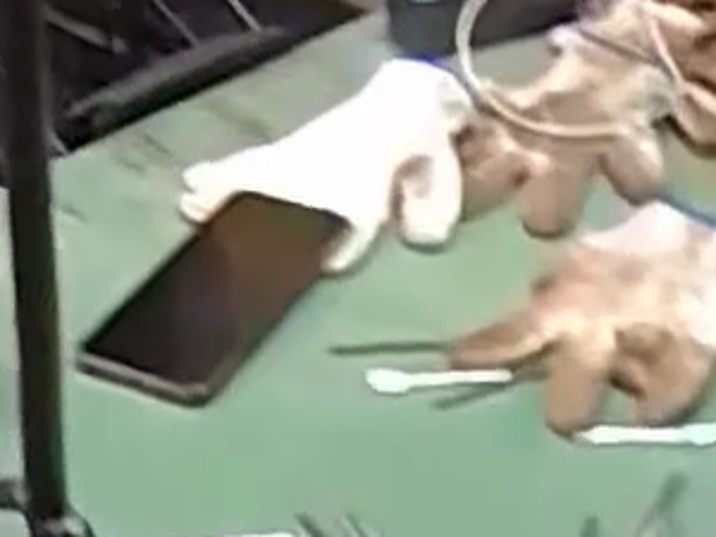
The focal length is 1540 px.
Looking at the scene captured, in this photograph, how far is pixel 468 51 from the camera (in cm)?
104.1

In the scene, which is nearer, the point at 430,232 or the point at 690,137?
the point at 430,232

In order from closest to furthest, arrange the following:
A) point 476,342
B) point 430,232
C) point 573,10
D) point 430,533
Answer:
point 430,533
point 476,342
point 430,232
point 573,10

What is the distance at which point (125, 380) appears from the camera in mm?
751

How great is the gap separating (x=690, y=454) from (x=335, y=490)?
0.532 ft

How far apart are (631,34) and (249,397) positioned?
43.0 cm

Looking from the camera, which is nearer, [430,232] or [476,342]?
[476,342]

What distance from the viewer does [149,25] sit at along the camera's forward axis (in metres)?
1.43

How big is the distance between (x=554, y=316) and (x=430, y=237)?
9.7 centimetres

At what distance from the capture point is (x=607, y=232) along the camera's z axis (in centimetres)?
84.0

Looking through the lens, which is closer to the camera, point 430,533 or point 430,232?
point 430,533

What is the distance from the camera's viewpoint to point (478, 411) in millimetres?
733

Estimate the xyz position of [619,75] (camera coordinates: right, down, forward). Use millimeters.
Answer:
(165, -122, 965)

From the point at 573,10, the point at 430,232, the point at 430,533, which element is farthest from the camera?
the point at 573,10

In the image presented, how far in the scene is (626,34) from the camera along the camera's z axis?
1026 millimetres

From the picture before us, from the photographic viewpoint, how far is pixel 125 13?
1435 millimetres

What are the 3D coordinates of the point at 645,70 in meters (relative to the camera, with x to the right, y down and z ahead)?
(0.180, -0.124, 0.955)

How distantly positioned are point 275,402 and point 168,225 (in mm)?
204

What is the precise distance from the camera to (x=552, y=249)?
844 mm

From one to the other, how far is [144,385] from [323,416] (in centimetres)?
8.8

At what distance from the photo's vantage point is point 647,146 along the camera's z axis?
95.1 centimetres

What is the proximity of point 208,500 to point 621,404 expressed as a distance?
0.20 m

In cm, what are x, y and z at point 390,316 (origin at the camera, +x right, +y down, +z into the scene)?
(1.7, 2.4, 79.5)
